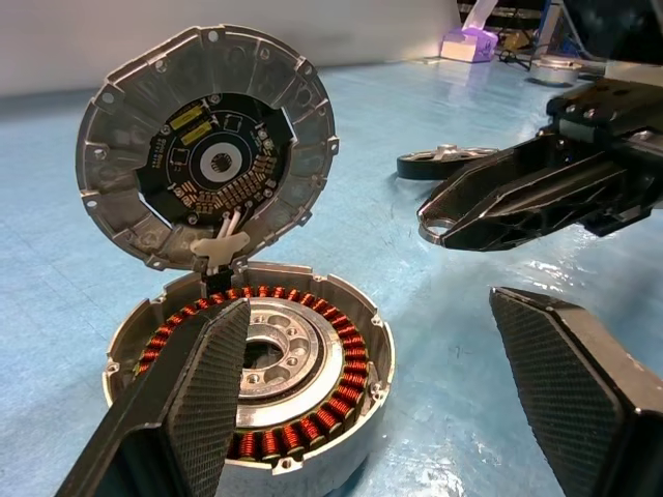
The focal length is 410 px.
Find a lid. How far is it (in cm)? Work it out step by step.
Position in the image: (208, 142)
Edge pixels: (89, 214), (322, 85)
Span in pixels = sqrt((322 - 89)**2 + (214 - 85)**2) = 266 px
Actual span ~ 8.6 cm
Depth = focal length * actual span / span in pixels = 410 * 8.6 / 266 = 13.3 cm
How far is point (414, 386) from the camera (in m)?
0.16
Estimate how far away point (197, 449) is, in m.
0.07
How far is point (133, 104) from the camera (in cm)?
11.1
